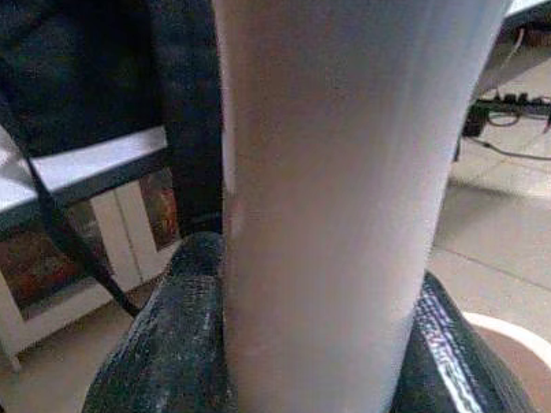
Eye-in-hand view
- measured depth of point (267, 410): 6.4 cm.
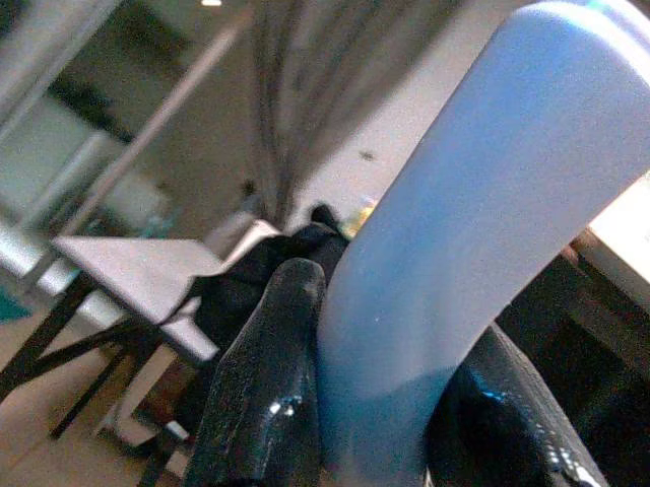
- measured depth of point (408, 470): 6.7 cm.
